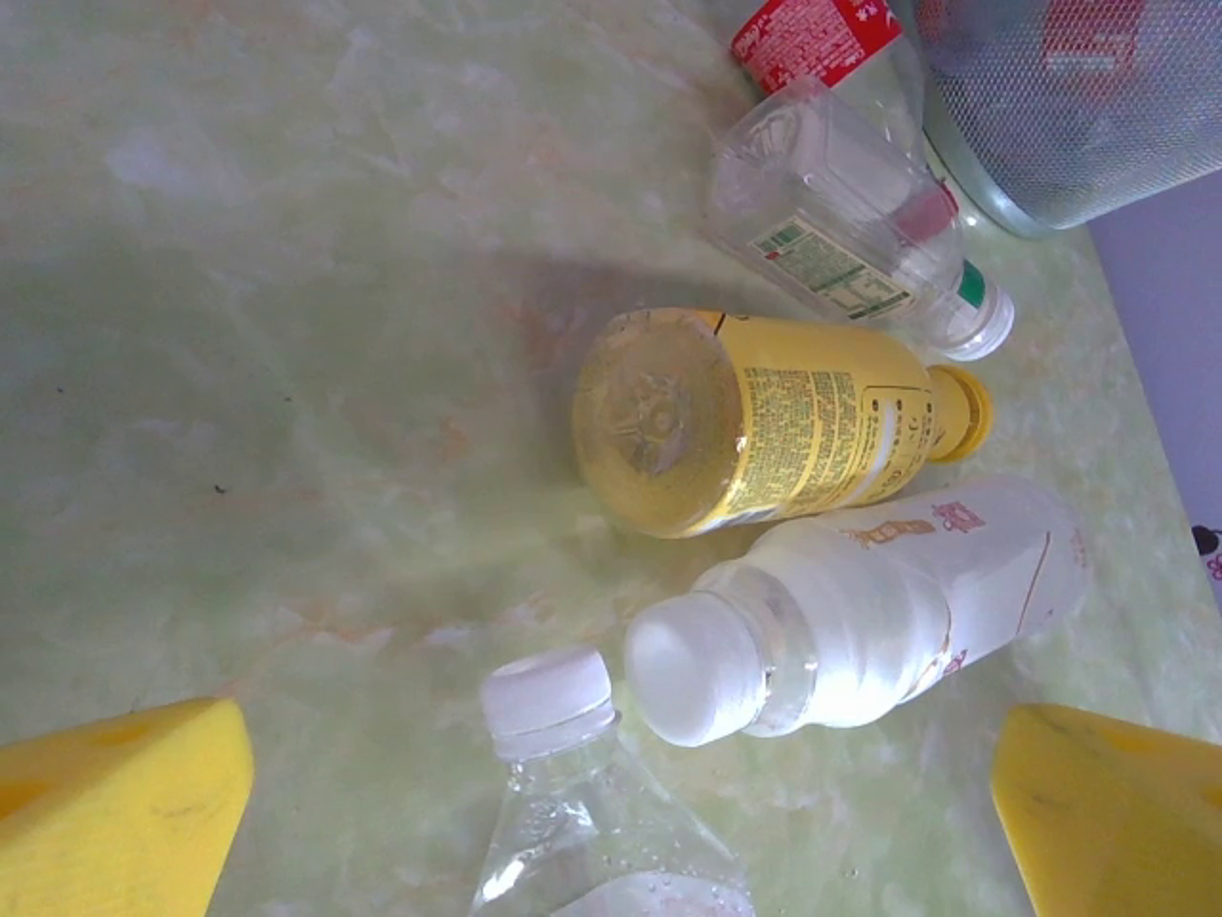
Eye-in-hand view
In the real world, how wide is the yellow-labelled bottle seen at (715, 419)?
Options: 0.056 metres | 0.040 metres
0.056 metres
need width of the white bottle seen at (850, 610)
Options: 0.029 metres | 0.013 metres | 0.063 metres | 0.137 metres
0.063 metres
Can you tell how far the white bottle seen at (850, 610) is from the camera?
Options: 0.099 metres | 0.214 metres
0.214 metres
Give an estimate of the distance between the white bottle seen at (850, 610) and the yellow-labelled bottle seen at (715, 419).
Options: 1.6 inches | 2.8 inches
2.8 inches
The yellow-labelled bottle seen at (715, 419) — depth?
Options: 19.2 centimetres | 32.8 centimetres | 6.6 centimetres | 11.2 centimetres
19.2 centimetres
